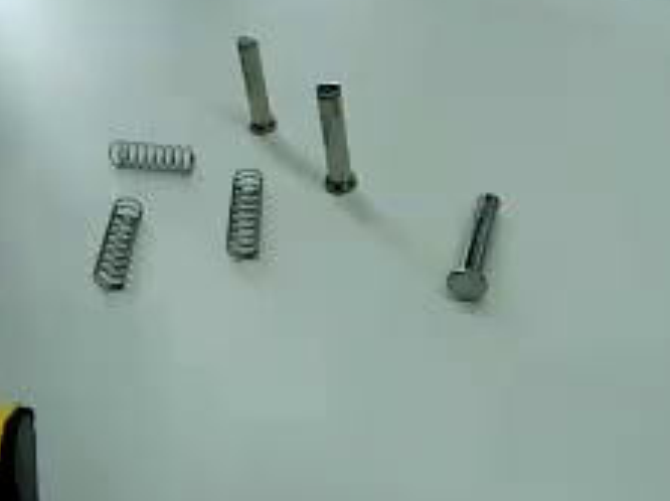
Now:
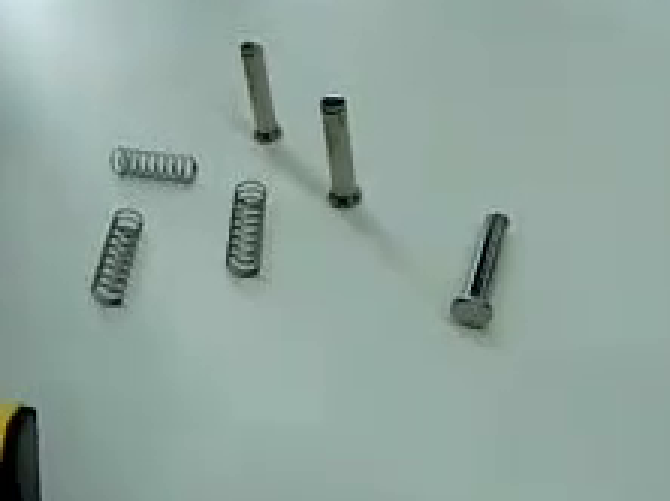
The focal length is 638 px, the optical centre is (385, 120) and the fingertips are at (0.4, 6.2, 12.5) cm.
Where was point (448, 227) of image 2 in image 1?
[441, 208]
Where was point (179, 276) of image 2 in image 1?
[179, 262]
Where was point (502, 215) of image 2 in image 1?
[494, 196]
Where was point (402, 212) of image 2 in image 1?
[397, 196]
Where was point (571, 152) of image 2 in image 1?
[561, 140]
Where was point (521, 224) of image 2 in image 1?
[513, 204]
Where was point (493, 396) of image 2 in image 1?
[489, 382]
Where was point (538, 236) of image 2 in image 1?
[530, 219]
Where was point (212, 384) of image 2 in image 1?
[215, 365]
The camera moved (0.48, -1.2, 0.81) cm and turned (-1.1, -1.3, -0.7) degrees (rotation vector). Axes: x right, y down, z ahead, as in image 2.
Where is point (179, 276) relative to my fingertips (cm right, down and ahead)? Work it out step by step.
Same point in image 1: (179, 262)
Lens distortion: significant, but it mostly cancels in the depth
Without the rotation = (179, 262) rotated by (1.1, 1.3, 0.7) degrees = (194, 246)
Disparity in y = 246 − 276 = -30 px
Pixels from centre = 246 − 120 = 126 px
Depth = (focal length × move down − pixels from centre × move ahead) / disparity = (638 × (-1.2) − 126 × 0.81) / (-30) = (-765.6 − 102.06) / (-30) = -867.66 / (-30) = 28.9 cm
Right of the camera ≈ -9.9 cm
Down from the camera ≈ 7.5 cm
Offset = (right, down, depth) − fingertips = (-9.9, 7.5, 28.9) − (0.4, 6.2, 12.5) = (-10.3, 1.3, 16.4) cm
Would closing now pinch that exact spot? no
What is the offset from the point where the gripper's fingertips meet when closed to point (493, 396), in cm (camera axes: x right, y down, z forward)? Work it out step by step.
Same point in image 1: (489, 382)
Lens distortion: too large to triangulate
Depth by eye ≈ 22.0 cm
Right of the camera ≈ 4.0 cm
Down from the camera ≈ 10.3 cm
Offset = (right, down, depth) − fingertips = (4.0, 10.3, 22.0) − (0.4, 6.2, 12.5) = (3.6, 4.1, 9.5) cm
Would closing now pinch that exact spot? no
